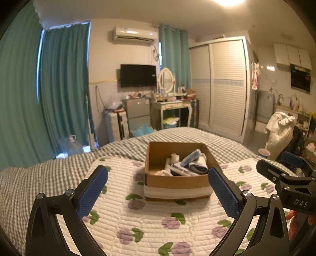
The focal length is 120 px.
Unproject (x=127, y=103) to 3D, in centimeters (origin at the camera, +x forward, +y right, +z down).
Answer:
(179.4, -43.9, -44.0)

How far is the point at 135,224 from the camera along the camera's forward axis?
0.247m

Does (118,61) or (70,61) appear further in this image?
(118,61)

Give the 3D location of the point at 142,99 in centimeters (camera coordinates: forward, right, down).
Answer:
(194.2, -23.5, -54.4)

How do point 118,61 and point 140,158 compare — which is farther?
point 118,61

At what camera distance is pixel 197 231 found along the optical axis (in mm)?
218

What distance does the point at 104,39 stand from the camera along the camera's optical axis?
156.9 cm

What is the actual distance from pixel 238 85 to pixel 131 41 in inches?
85.71

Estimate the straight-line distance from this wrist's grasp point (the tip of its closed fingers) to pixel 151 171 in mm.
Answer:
334

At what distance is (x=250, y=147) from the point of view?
1.755m

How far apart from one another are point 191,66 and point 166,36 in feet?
3.174

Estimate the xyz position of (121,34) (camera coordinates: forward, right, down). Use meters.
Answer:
(1.545, -0.607, -1.714)

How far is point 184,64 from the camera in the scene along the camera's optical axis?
251.9 centimetres

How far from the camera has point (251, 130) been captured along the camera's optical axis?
2313 mm

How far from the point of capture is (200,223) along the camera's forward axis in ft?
0.786

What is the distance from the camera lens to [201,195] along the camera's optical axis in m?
0.313

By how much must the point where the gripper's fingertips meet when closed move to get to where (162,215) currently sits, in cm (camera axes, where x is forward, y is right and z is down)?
(14.6, 1.7, 19.4)

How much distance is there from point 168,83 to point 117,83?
1066 mm

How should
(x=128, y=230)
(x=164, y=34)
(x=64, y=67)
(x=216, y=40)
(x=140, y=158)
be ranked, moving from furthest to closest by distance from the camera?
(x=164, y=34)
(x=216, y=40)
(x=64, y=67)
(x=140, y=158)
(x=128, y=230)

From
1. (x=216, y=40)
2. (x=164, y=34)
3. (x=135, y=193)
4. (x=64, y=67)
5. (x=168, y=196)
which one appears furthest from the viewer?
(x=164, y=34)

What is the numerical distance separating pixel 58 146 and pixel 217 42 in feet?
11.944

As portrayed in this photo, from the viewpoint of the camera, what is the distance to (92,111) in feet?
6.147

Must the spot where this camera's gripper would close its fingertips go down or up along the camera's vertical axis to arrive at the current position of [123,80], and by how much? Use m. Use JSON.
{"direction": "up", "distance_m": 0.955}

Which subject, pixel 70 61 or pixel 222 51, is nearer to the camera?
pixel 70 61

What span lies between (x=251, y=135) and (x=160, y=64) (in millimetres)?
2617

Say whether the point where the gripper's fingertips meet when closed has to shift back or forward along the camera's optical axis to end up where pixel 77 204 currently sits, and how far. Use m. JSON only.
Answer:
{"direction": "back", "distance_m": 0.073}

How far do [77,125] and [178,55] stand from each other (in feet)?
8.387
